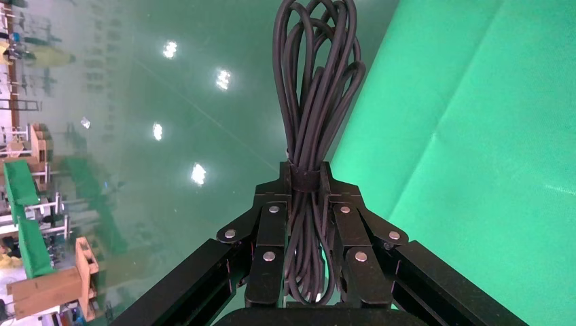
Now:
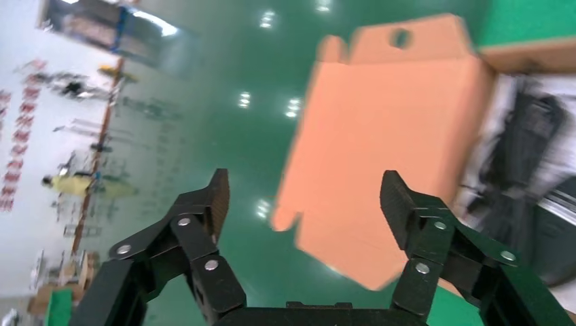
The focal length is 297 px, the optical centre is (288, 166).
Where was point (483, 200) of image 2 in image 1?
out of view
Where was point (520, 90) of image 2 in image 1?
out of view
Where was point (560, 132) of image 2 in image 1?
out of view
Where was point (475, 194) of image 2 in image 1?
out of view
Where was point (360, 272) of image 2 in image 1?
out of view
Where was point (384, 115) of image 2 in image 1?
out of view
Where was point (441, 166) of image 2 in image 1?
out of view
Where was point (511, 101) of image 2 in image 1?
out of view
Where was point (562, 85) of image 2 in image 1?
out of view
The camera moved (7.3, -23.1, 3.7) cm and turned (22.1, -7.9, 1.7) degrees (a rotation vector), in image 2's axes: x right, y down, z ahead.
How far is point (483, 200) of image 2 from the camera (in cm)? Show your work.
Same point in image 1: out of view, so can't triangulate
Estimated depth ~ 28.7 cm
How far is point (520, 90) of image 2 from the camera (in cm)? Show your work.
Same point in image 1: out of view, so can't triangulate
Estimated depth ~ 27.2 cm
